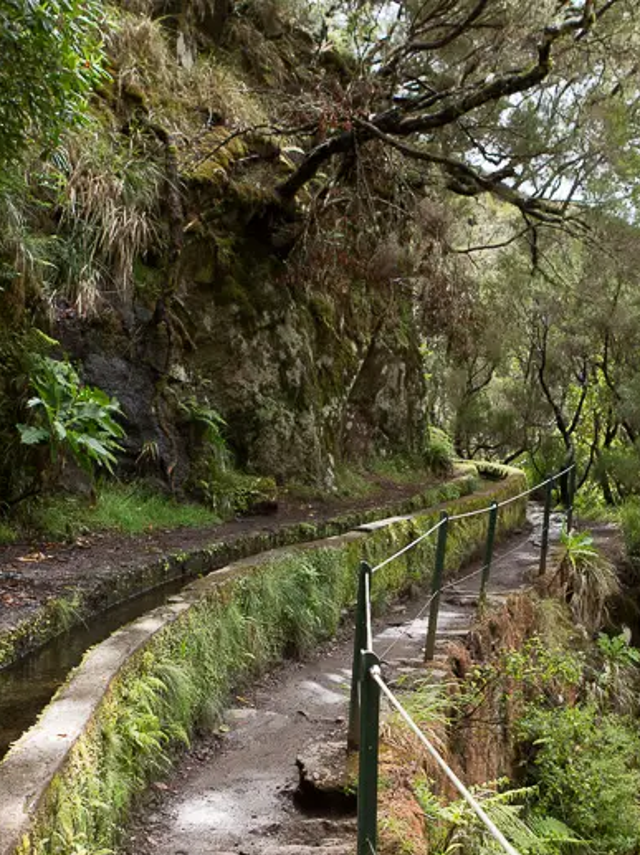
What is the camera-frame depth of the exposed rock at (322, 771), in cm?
421.5
